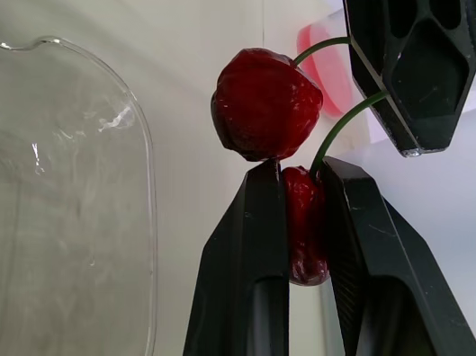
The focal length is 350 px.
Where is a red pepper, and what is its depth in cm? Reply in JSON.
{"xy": [264, 106], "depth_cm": 8.8}
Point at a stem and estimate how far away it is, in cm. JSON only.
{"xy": [382, 94], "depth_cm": 7.8}
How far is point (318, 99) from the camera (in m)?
0.09
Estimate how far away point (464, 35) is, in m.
0.07
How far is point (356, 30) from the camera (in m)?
0.07
